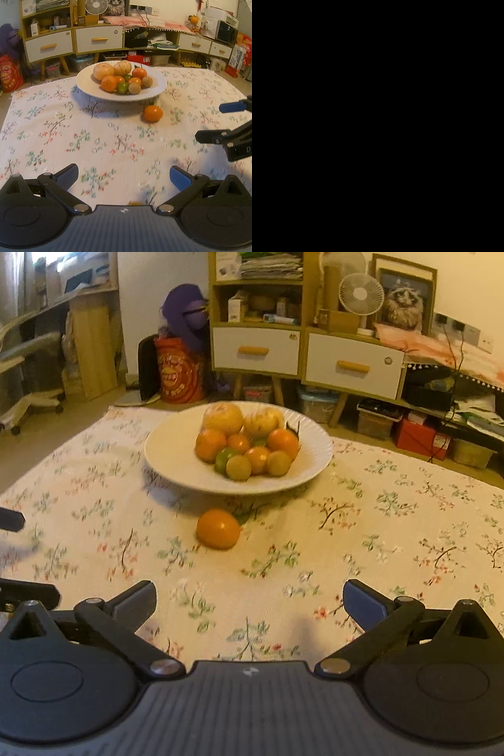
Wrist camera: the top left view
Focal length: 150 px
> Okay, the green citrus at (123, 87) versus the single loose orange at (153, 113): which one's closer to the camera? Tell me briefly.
Should be the single loose orange.
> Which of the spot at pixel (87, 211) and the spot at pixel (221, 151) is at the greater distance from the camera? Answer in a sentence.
The farther one is the spot at pixel (221, 151).
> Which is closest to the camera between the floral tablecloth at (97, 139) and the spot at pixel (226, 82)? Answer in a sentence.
The floral tablecloth at (97, 139) is closer to the camera.
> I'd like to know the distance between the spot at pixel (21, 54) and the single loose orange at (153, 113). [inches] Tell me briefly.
Straight line: 49.9 inches.
